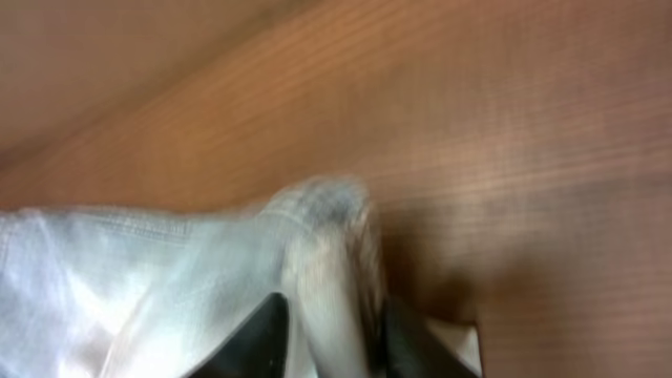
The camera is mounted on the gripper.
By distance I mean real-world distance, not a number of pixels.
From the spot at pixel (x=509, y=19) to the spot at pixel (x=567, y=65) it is 1.5 inches.
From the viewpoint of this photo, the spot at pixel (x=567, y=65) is 6.3 inches away.
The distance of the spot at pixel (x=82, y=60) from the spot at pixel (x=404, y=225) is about 10.2 inches.
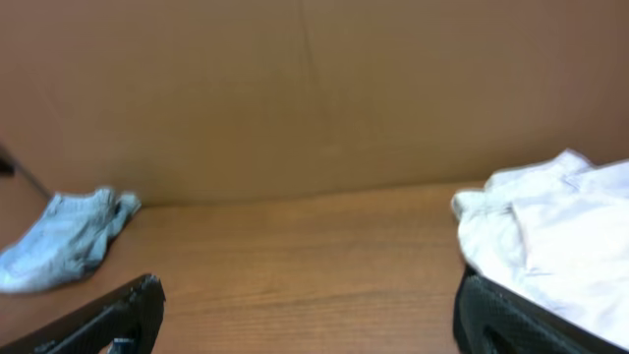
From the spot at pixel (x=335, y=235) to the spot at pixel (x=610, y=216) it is 14.6 inches.
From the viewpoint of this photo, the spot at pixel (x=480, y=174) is 23.8 inches away.
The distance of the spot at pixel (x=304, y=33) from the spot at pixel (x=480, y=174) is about 16.2 inches.
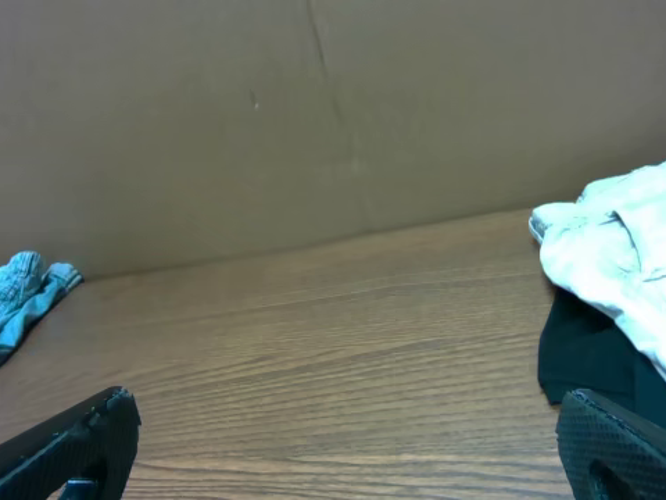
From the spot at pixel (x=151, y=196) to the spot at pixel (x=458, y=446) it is 22.3 inches.
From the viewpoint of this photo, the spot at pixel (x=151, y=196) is 26.9 inches away.
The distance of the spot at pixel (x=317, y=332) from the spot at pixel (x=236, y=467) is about 6.3 inches.
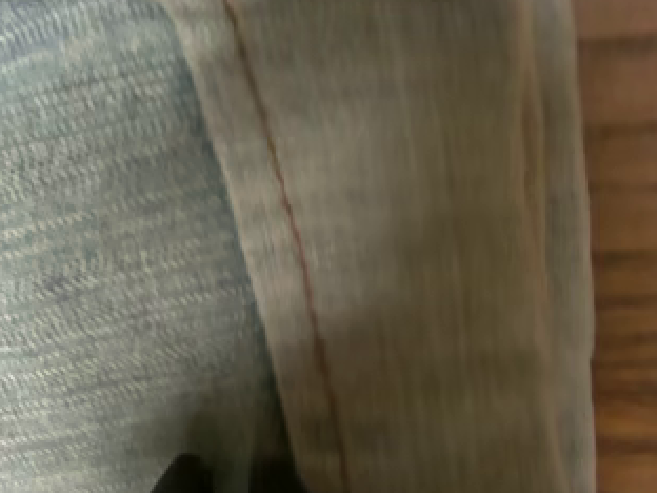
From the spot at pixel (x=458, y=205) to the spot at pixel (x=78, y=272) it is 2.2 inches.
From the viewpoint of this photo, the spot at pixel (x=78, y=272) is 4.0 inches away.
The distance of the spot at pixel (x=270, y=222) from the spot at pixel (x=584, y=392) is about 1.9 inches.
